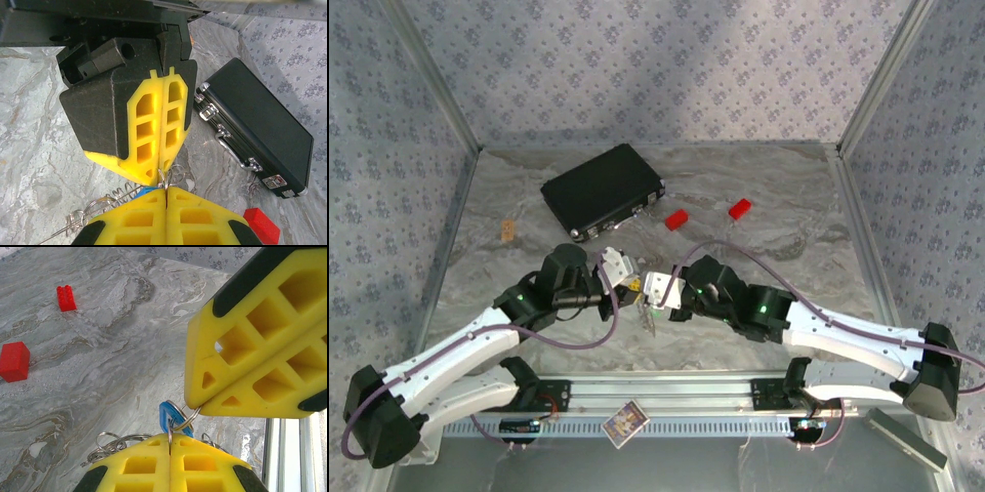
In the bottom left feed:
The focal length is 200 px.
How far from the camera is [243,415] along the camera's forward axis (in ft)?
0.236

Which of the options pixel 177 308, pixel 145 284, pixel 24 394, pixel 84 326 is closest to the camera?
pixel 24 394

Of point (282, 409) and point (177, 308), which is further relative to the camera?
point (177, 308)

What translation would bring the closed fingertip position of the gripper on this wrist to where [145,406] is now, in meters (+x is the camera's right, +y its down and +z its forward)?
(-0.032, 0.023, 0.218)

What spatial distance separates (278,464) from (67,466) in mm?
282

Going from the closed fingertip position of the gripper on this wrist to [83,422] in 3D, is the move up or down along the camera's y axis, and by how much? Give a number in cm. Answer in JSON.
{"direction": "down", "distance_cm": 4.2}

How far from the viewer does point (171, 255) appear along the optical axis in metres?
0.679

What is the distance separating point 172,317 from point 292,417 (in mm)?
395

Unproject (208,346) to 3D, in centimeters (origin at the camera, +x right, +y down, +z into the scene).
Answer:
(1.4, -0.7, 6.4)

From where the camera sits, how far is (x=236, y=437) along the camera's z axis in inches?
11.48

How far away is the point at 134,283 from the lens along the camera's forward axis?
0.510m

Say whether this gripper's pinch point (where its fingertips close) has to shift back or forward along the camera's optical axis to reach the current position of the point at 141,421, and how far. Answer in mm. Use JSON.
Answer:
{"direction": "forward", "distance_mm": 204}

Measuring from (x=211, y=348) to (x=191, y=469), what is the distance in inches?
1.74

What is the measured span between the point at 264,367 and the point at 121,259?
24.77 inches

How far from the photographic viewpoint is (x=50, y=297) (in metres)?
0.455

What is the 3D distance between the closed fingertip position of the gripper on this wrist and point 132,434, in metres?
0.197

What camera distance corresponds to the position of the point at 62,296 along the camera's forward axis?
42.7cm

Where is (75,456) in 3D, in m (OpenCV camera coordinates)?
(-0.119, 0.114, 0.262)

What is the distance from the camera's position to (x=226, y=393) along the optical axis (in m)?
0.070

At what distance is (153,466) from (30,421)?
11.39 inches

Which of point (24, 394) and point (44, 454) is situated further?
point (24, 394)

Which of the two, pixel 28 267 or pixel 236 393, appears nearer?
pixel 236 393

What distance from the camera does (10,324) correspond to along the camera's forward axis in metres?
0.396

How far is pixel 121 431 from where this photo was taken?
0.937ft

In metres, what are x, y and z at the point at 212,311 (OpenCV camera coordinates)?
(0.014, -0.017, 0.060)

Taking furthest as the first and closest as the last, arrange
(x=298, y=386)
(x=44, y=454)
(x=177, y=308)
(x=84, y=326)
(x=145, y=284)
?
1. (x=145, y=284)
2. (x=177, y=308)
3. (x=84, y=326)
4. (x=44, y=454)
5. (x=298, y=386)
